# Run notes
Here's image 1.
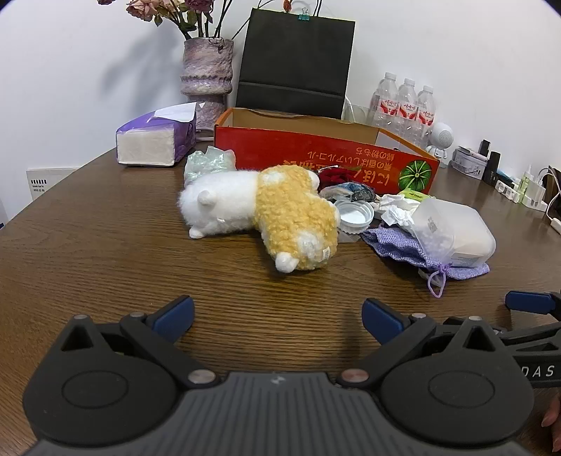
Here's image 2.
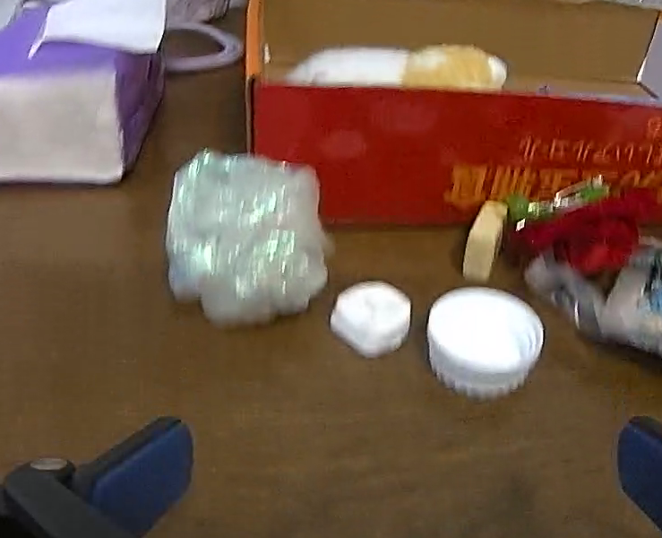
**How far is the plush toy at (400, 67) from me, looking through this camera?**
About 345 mm

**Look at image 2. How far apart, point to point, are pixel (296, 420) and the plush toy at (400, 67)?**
About 209 mm

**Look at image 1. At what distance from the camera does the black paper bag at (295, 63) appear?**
About 515 mm

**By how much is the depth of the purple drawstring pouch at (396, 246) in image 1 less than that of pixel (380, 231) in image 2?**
91 mm

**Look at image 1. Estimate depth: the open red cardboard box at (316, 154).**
About 318 mm

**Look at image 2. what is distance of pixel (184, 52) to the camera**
About 504 mm

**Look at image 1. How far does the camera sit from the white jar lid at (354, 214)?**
About 246 mm

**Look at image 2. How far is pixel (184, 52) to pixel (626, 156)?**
About 354 mm

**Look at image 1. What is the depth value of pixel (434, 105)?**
About 594 mm

